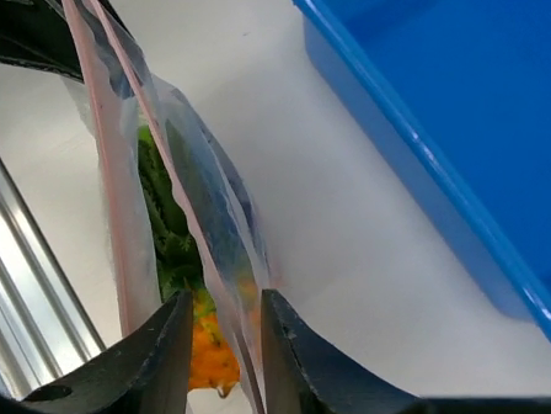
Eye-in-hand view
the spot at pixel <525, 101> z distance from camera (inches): 19
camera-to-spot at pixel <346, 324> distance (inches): 17
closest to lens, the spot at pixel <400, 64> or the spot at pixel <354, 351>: spot at pixel <354, 351>
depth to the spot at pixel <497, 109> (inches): 19
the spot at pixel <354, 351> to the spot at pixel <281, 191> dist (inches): 6
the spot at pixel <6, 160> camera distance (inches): 18
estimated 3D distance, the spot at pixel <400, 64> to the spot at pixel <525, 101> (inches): 5
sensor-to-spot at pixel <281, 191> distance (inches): 18
